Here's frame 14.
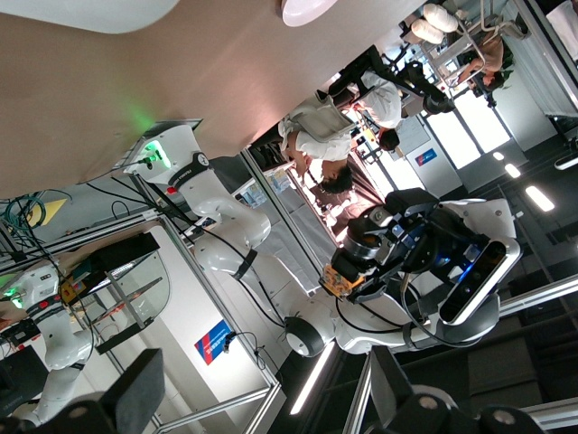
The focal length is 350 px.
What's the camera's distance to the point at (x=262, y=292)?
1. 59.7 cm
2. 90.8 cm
2.

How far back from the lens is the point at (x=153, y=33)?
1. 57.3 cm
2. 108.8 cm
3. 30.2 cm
1.

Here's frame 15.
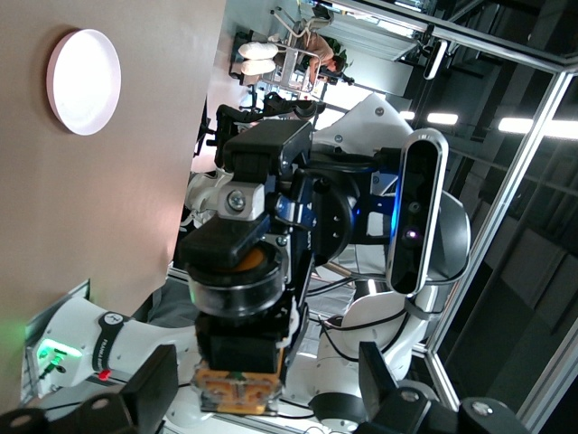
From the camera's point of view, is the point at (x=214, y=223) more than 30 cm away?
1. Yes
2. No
2.

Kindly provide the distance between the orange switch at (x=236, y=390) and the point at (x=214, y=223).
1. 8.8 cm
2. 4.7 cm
1.

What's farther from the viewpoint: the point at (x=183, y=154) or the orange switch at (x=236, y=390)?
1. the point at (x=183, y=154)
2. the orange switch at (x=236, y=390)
1.

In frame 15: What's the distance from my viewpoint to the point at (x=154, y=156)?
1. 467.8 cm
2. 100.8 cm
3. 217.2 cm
2.

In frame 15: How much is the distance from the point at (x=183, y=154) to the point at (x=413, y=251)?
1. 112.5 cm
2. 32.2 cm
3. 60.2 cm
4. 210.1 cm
1.

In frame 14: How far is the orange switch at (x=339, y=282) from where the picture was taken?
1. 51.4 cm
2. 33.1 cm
1.

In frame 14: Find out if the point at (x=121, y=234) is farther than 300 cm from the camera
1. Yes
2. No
2.

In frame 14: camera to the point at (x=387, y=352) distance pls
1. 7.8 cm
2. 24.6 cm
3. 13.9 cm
3.

